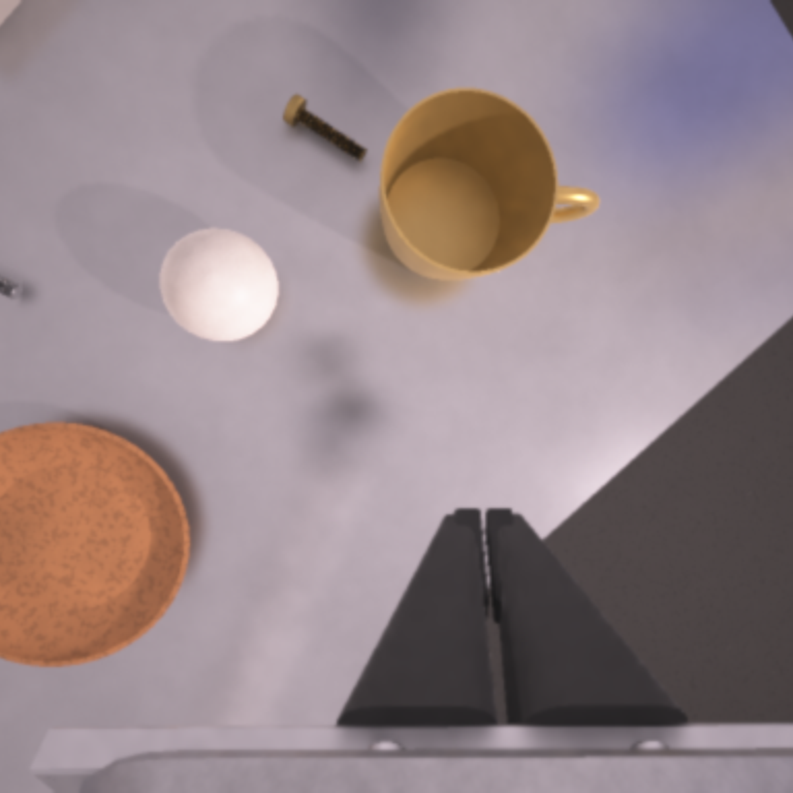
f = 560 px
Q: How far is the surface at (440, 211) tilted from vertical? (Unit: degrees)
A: approximately 90 deg
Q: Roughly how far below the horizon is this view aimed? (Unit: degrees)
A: approximately 82 deg
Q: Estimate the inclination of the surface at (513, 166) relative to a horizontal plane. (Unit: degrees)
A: approximately 84 deg
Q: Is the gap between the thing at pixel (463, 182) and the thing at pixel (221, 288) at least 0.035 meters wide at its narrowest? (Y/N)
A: Y
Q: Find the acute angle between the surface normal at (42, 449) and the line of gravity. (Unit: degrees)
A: approximately 28 deg
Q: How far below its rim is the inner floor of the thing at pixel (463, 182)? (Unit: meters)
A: approximately 0.079 meters
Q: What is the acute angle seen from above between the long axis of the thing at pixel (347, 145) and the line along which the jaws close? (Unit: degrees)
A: approximately 31 deg
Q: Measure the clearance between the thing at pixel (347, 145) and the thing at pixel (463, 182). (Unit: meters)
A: approximately 0.023 meters
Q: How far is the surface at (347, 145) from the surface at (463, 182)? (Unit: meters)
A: approximately 0.081 meters
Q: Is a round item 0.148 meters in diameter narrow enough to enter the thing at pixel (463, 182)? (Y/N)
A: N
